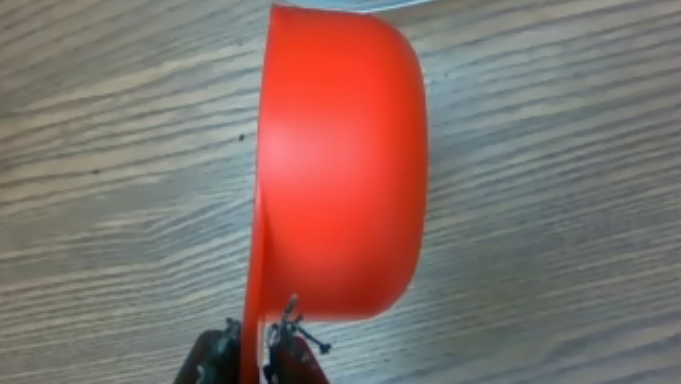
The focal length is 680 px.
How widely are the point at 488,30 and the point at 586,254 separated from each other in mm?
104

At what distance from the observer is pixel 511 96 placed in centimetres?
30.0

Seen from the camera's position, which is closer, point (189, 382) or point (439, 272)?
point (189, 382)

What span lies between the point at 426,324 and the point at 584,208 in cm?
8.4

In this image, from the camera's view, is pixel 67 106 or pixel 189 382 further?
pixel 67 106

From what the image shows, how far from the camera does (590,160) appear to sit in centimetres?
29.7

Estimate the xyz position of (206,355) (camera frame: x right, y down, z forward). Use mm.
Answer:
(-17, 20, 84)

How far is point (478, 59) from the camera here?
30.1 centimetres

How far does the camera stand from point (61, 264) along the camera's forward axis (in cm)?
32.9

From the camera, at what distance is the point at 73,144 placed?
32.5cm

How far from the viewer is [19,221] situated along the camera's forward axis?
1.085 ft

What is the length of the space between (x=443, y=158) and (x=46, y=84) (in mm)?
199

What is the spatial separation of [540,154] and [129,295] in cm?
20.1

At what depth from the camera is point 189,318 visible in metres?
0.322

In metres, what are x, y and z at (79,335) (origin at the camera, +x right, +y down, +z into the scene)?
(-0.129, 0.071, 0.329)

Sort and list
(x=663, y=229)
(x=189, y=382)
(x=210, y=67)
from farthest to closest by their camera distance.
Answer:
(x=210, y=67) > (x=663, y=229) > (x=189, y=382)

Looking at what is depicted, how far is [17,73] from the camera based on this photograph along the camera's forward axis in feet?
1.074

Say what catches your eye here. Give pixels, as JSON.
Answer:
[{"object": "red scoop", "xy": [337, 156]}]
